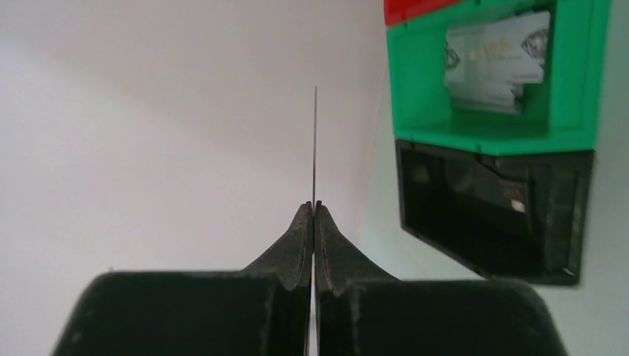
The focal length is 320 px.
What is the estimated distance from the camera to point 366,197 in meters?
0.65

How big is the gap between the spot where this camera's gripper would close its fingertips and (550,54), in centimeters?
24.8

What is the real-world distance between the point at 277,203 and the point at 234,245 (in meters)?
0.12

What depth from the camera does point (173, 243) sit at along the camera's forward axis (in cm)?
54.3

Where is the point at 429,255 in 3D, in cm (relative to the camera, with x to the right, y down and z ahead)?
(17.4, 12.0, 49.5)

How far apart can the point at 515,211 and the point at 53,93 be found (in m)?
0.51

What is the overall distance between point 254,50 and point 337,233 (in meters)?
0.36

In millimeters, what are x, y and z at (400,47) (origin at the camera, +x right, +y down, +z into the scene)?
(92, -143, 350)

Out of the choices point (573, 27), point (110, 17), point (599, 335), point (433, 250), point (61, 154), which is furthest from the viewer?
point (433, 250)

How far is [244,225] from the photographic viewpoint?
1.921 feet

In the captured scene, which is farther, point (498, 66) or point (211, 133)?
point (211, 133)

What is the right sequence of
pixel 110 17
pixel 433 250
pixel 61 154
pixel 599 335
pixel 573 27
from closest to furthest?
pixel 573 27
pixel 599 335
pixel 110 17
pixel 61 154
pixel 433 250

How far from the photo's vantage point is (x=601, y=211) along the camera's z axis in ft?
0.85

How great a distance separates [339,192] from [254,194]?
173 mm

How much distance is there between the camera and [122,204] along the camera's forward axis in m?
0.46

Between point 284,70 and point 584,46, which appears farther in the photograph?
point 284,70

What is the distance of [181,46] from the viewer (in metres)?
0.37

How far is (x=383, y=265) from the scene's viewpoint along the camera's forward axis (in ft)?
2.12

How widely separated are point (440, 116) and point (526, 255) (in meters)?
0.17

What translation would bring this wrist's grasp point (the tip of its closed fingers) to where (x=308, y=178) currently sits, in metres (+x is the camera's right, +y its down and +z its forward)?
(-0.013, -0.016, 0.431)

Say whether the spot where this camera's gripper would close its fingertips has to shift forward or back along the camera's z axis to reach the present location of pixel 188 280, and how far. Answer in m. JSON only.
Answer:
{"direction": "back", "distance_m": 0.116}

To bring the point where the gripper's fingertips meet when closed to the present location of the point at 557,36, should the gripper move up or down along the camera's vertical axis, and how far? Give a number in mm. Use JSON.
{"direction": "up", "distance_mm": 116}

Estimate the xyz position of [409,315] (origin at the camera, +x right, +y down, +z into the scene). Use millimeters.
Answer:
(9, 13, 31)

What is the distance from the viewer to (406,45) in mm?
351

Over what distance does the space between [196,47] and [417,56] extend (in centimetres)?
25.8

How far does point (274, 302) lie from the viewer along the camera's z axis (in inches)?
1.48

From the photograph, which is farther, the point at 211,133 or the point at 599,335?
the point at 211,133
